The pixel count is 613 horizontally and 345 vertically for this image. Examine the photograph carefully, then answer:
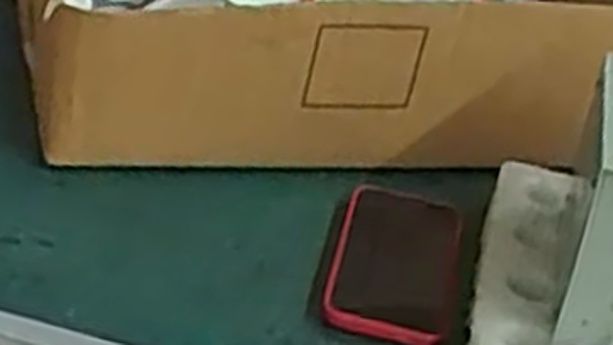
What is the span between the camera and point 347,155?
0.97m

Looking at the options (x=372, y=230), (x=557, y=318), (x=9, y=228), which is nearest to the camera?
(x=557, y=318)

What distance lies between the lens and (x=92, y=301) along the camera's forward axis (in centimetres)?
79.2

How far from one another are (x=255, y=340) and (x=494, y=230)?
18.5cm

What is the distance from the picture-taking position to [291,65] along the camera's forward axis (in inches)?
35.30

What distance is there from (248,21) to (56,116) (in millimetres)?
171

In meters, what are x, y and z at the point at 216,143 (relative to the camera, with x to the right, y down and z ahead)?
(-0.069, -0.022, 0.946)

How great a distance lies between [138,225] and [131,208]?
0.095 feet

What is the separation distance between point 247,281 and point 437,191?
229mm

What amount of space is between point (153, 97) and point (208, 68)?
0.167 ft

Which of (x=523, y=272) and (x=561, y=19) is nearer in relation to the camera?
(x=523, y=272)

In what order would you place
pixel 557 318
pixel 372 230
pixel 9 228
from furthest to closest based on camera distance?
pixel 372 230
pixel 9 228
pixel 557 318

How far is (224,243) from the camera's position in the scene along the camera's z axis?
849mm

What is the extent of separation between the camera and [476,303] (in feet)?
2.62

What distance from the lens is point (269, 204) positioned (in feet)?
2.98

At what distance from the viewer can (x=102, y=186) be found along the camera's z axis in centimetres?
90.8

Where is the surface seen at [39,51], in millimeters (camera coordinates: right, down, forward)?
(-196, -89, 900)

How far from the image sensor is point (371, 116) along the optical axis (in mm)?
944

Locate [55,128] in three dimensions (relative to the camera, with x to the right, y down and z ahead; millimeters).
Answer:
(-191, -33, 932)

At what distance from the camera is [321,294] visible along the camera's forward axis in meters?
0.82

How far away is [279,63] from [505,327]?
253 mm

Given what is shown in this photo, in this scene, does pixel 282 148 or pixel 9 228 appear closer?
pixel 9 228

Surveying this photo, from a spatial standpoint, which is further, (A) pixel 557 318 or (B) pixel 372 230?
(B) pixel 372 230
